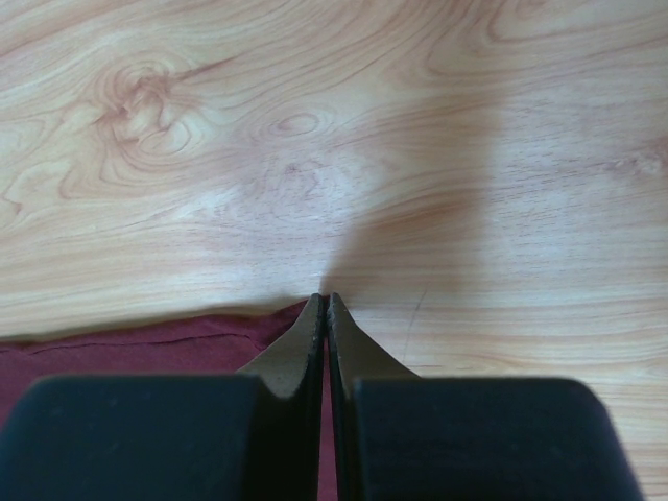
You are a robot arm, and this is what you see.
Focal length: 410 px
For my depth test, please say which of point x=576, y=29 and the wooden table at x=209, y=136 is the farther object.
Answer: wooden table at x=209, y=136
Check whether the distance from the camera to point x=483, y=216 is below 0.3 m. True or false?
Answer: True
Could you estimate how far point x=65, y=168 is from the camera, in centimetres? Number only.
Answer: 15.6
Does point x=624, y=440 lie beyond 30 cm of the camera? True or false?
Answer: False
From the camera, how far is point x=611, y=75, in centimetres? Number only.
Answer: 9.7
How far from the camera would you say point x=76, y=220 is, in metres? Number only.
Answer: 0.167
